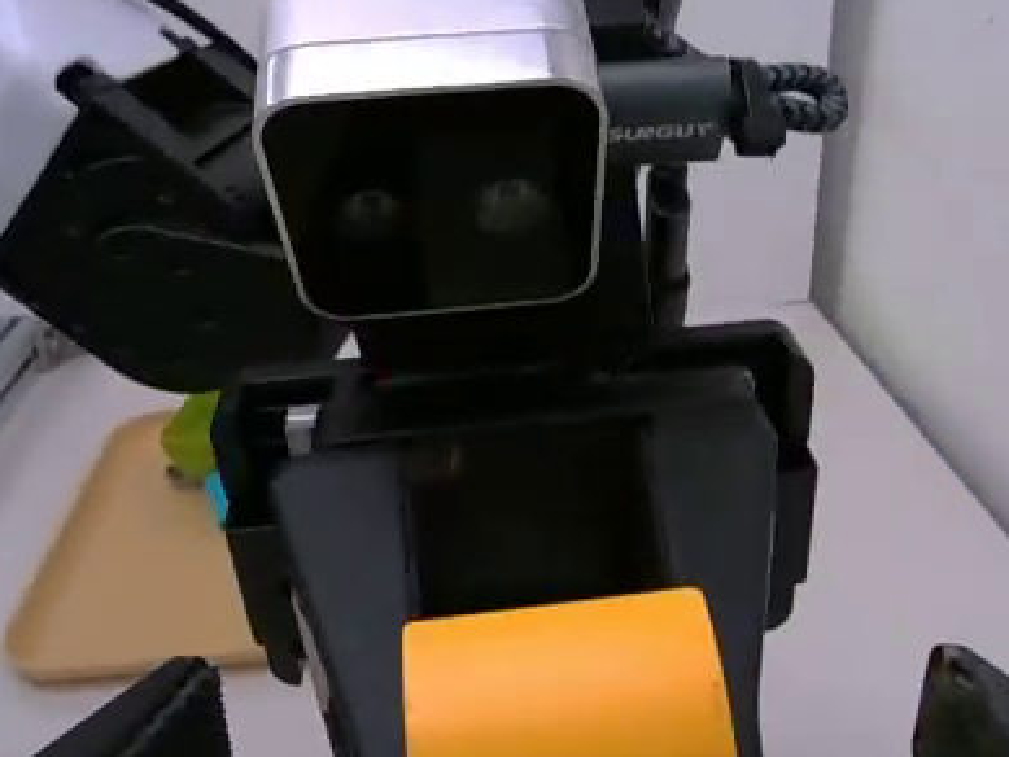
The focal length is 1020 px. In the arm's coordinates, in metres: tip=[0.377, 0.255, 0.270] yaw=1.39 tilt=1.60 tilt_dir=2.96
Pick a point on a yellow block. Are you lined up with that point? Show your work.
Yellow block: at (571, 740)
Where the gripper would land, going straight down: (568, 749)
Gap right in the picture ≈ 0.000 m
Gap up in the picture ≈ -0.001 m
Picture right, in the arm's axes = (cos(yaw), sin(yaw)) = (cos(1.39), sin(1.39)) = (0.180, 0.984)
Picture up, in the arm's axes = (-sin(yaw), cos(yaw)) = (-0.984, 0.180)
Move = gap right * picture right + gap up * picture up = 0.000 * (0.180, 0.984) + (-0.001) * (-0.984, 0.180) = (0.001, 0.000) m
Goal = tip + move = (0.377, 0.255) + (0.001, 0.000) = (0.378, 0.255) m
Length of the move = sqrt(0.001^2 + 0.000^2) = 0.001 m
Lined up (within 0.02 m)? 0.001 < 0.02, so yes
